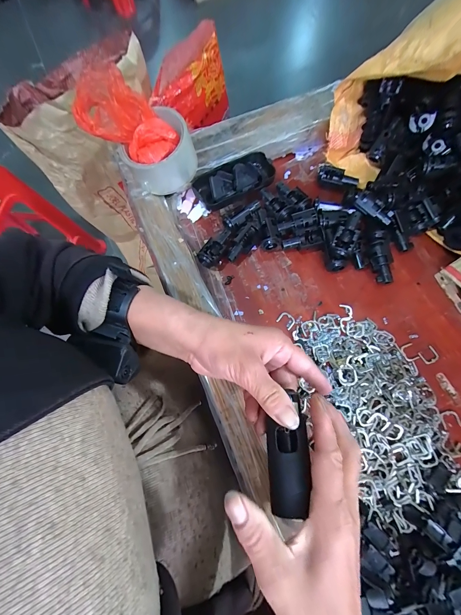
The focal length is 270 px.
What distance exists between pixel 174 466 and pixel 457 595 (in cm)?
25.7

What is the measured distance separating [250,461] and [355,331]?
0.18 metres

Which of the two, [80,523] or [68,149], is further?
[68,149]

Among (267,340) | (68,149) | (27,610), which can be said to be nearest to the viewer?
(27,610)

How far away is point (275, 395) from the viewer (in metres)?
0.19

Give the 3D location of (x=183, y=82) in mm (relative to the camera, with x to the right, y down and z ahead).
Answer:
(-98, -472, 560)

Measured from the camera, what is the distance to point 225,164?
1.197 feet

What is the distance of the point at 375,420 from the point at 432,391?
74 mm

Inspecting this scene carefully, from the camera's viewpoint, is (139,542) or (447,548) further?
(447,548)

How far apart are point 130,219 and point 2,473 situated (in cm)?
85.2

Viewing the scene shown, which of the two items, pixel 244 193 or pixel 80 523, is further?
pixel 244 193

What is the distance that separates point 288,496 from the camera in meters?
0.17

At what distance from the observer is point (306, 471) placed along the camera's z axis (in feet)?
0.58

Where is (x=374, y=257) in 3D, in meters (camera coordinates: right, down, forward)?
(0.174, -0.060, 0.324)

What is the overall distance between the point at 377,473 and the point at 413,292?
208mm

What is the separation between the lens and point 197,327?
0.682ft

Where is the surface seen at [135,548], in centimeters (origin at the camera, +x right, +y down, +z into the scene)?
(-5.1, 12.9, 14.3)

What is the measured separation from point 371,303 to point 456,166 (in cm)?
19.8

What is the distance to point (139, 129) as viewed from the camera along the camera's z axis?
308 mm

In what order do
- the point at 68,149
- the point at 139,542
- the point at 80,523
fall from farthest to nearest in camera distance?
the point at 68,149, the point at 139,542, the point at 80,523

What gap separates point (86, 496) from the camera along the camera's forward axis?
0.13m

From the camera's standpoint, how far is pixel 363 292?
12.96 inches

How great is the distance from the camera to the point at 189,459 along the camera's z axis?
0.820 ft
